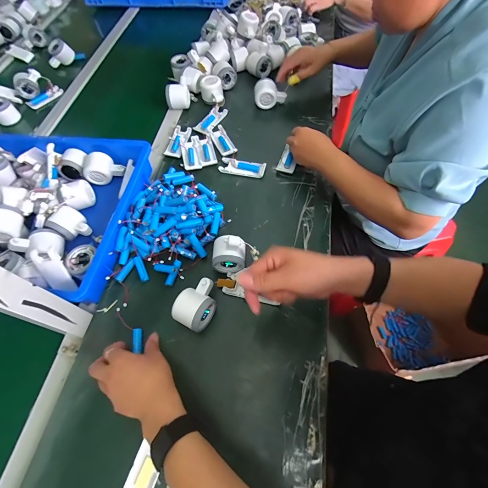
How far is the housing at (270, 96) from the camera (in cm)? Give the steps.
Edges: (254, 94), (287, 94)
True size ≈ 8.5 cm
Size in the image = 287 − 254 = 33 px
Focal length ≈ 280 px
Distance = focal length × true size ÷ size in the image = 280 × 8.5 ÷ 33 = 72.1 cm
